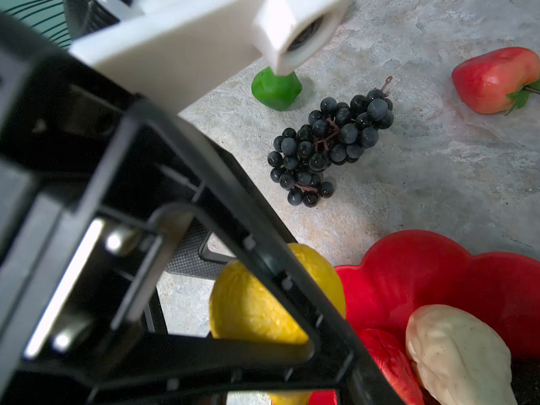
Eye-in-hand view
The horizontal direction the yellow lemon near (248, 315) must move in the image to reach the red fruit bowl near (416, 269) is right.
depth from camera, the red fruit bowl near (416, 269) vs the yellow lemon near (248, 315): farther
